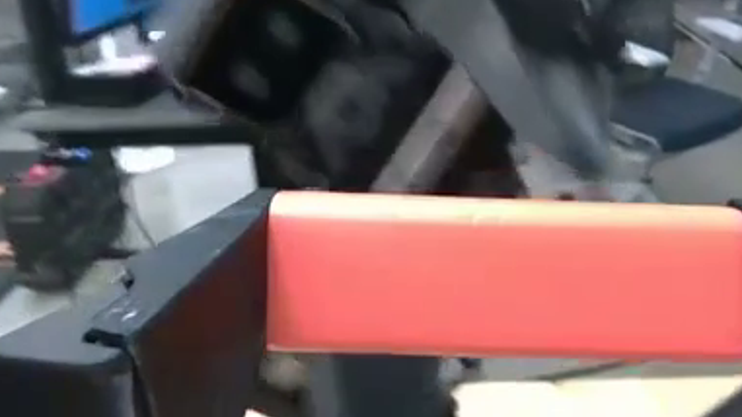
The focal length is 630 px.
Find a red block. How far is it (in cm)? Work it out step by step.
Position in the image: (509, 277)
Opposite edges: (506, 356), (510, 200)
Size in pixels = √((510 − 506)² + (356 − 200)²) = 156 px
Real size ≈ 2.3 cm
Depth = focal length × real size / size in pixels = 630 × 2.3 / 156 = 9.3 cm
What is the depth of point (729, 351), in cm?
9.4
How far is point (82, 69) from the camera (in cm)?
97.2
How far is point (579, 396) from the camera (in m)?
0.600
